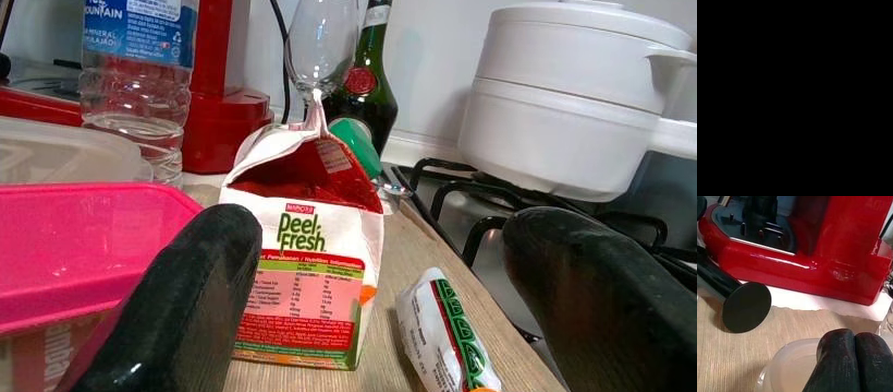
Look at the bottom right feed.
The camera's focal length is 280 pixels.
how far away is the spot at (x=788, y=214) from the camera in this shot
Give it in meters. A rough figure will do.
0.52 meters.
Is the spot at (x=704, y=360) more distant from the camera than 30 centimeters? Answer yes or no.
no
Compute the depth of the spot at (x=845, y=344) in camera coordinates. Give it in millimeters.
Somewhere near 85 millimeters.
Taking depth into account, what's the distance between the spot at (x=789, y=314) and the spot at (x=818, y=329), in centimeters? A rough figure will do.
Looks like 3 centimeters.
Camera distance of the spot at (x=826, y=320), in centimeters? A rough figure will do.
Around 31 centimeters.
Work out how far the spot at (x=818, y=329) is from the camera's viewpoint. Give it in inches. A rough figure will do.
Looks like 11 inches.
